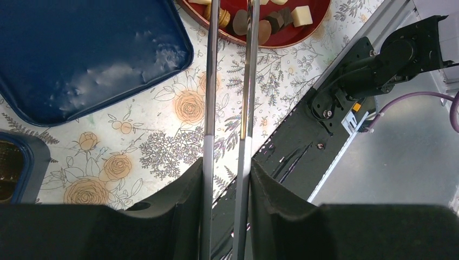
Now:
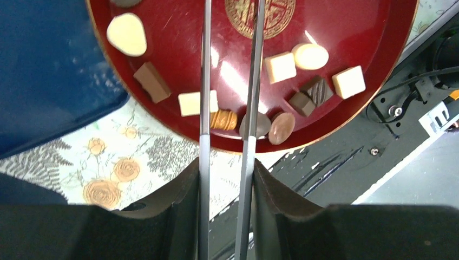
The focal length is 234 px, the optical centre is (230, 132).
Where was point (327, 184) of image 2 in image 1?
[292, 176]
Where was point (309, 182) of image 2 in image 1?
[279, 174]
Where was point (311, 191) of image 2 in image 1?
[282, 182]
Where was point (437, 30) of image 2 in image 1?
[337, 64]
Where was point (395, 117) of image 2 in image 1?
[328, 117]
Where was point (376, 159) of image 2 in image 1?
[322, 152]
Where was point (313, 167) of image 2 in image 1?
[280, 161]
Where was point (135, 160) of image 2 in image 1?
[128, 156]
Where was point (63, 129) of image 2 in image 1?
[54, 121]
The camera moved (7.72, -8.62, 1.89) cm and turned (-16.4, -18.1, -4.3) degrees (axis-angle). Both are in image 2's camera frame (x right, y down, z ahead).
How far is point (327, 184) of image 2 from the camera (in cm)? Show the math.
Same point in image 1: (292, 176)
Lens distortion: small
Corrected for the turn = (292, 176) rotated by (16.4, 18.1, 4.3) degrees = (378, 118)
Shift in y = 118 - 184 = -66 px
Pixels from centre = 118 - 132 = -14 px
Depth = (focal length * move down - pixels from centre * move ahead) / shift = (234 * (-8.62) - (-14) * 1.89) / (-66) = (-2017.08 - (-26.46)) / (-66) = -1990.62 / (-66) = 30.2 cm
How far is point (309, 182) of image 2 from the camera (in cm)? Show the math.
Same point in image 1: (279, 174)
Lens distortion: small
Corrected for the turn = (279, 174) rotated by (16.4, 18.1, 4.3) degrees = (363, 114)
Shift in y = 114 - 182 = -68 px
Pixels from centre = 114 - 132 = -18 px
Depth = (focal length * move down - pixels from centre * move ahead) / shift = (234 * (-8.62) - (-18) * 1.89) / (-68) = (-2017.08 - (-34.02)) / (-68) = -1983.06 / (-68) = 29.2 cm
